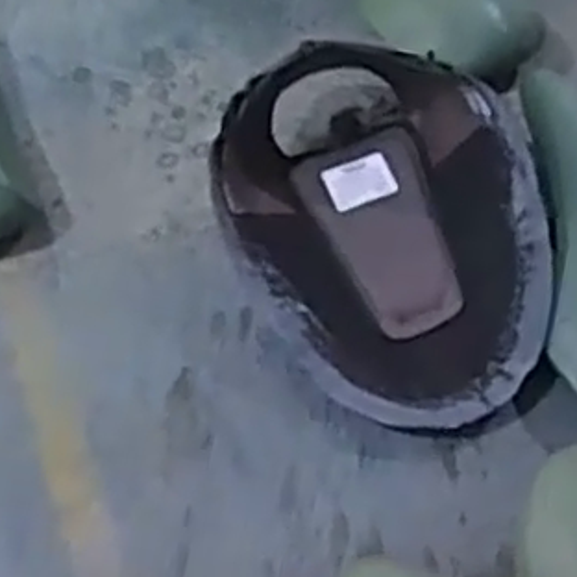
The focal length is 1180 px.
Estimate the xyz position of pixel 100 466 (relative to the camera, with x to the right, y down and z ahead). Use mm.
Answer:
(-106, 101, 670)

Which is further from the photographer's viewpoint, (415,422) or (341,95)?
(341,95)

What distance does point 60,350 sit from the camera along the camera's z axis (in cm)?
71.0

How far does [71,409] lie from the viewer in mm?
690

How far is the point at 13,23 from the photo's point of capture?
845 millimetres

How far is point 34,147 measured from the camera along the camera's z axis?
0.792m

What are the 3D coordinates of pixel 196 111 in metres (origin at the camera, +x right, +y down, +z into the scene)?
(-0.060, -0.117, 0.790)

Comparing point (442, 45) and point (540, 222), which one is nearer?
point (540, 222)

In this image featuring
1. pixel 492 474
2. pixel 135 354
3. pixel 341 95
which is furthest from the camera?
pixel 341 95

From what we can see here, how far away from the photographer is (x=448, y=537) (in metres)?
0.631

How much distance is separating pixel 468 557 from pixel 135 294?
0.841 ft

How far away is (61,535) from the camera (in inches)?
25.73

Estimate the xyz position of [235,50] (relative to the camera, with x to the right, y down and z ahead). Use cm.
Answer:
(-3.5, -16.1, 80.8)

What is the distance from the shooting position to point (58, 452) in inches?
26.71

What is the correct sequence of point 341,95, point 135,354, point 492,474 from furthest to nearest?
point 341,95, point 135,354, point 492,474

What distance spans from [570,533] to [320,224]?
0.852 ft

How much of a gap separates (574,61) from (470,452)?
0.279 meters

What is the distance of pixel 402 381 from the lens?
0.667 metres

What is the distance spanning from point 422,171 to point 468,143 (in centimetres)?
3.5

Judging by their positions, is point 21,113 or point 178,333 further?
point 21,113

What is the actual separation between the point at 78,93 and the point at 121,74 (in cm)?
3.1

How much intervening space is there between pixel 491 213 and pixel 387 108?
12.1 cm

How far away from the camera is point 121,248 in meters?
0.747
